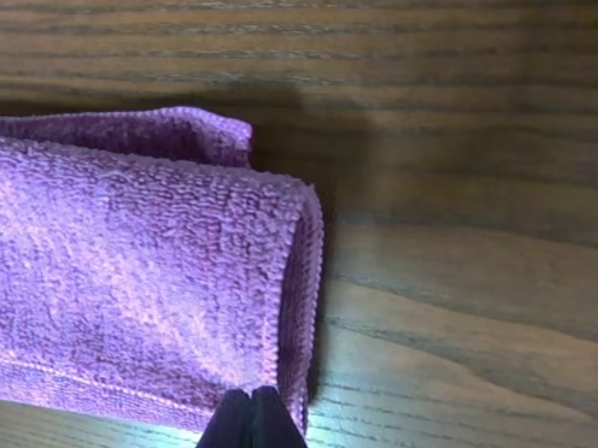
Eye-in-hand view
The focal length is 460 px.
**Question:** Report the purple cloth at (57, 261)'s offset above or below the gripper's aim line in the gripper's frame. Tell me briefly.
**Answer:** I'd say 0.7 centimetres up.

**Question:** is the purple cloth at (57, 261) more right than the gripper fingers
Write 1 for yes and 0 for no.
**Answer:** 0

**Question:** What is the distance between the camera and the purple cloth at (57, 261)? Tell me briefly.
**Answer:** Close to 14.7 centimetres.

